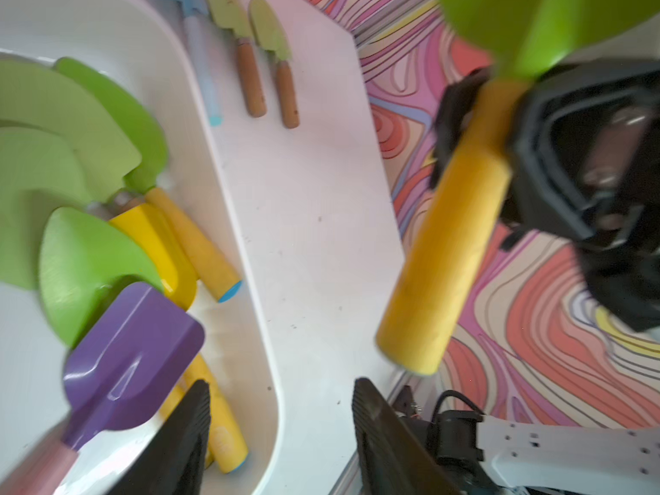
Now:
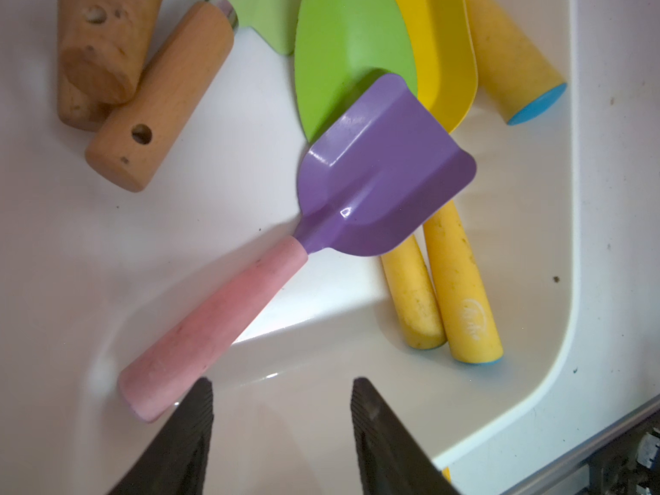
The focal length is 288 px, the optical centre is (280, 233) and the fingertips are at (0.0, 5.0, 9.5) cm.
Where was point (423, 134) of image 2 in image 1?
[167, 317]
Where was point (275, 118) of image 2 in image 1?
[31, 341]
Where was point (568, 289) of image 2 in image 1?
[274, 393]
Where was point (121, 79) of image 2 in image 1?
out of view
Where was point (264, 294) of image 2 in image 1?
out of view
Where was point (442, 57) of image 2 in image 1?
[172, 260]
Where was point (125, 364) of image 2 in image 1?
out of view
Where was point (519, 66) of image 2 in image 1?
[217, 269]
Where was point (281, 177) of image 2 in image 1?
[47, 387]
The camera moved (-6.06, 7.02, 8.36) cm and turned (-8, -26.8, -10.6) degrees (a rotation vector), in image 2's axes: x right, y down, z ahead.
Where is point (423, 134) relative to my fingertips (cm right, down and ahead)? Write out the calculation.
Match in image 1: (167, 317)
Lens distortion: small, but non-square pixels can throw off triangulation
Estimated depth ~ 15.5 cm
Right of the camera ~ 7.7 cm
Down from the camera ~ -5.0 cm
From the fingertips = (right, down, depth) - fingertips = (7.7, -5.0, 15.5) - (0.0, 5.0, 9.5) = (7.7, -10.0, 6.0) cm
Would closing now pinch that exact spot? no
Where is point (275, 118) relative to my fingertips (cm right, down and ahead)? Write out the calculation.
Match in image 1: (31, 341)
Lens distortion: small, but non-square pixels can throw off triangulation
Estimated depth ~ 15.2 cm
Right of the camera ~ -0.3 cm
Down from the camera ~ -5.7 cm
From the fingertips = (right, down, depth) - fingertips = (-0.3, -5.7, 15.2) - (0.0, 5.0, 9.5) = (-0.3, -10.7, 5.7) cm
Would closing now pinch that exact spot? no
